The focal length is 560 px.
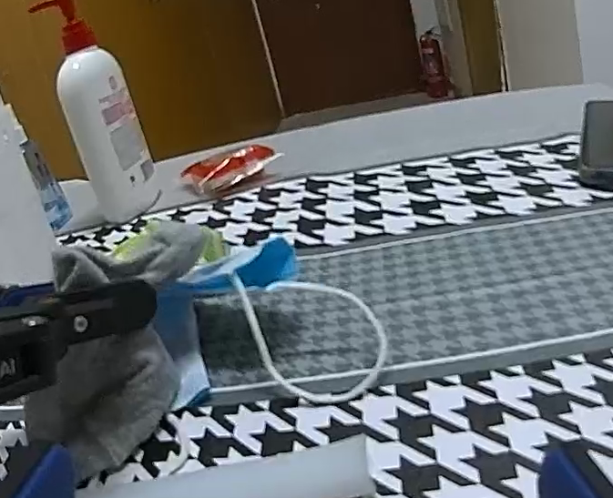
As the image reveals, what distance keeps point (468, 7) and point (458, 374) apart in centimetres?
276.2

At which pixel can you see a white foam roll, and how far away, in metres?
(214, 490), 0.161 metres

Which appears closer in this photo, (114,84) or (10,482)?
(10,482)

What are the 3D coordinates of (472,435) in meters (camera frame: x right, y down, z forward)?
(0.055, 0.062, 0.173)

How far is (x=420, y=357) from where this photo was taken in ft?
0.707

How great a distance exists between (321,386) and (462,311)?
70 mm

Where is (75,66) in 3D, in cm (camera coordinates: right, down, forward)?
(-18.3, -14.8, 40.2)

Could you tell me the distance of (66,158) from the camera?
1550 mm

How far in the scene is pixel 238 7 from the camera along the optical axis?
3.241m

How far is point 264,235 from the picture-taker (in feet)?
1.176

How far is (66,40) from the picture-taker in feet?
1.324

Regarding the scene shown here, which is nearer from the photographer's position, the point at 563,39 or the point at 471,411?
the point at 471,411

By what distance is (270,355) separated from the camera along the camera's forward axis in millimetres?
240

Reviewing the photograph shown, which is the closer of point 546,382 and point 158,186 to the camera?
point 546,382

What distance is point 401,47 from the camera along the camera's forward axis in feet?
12.183

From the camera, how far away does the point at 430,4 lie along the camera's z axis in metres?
3.543

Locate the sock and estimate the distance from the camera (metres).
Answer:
[114,385], 0.200 metres

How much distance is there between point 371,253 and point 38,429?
191mm

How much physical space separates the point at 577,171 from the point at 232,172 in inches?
10.17
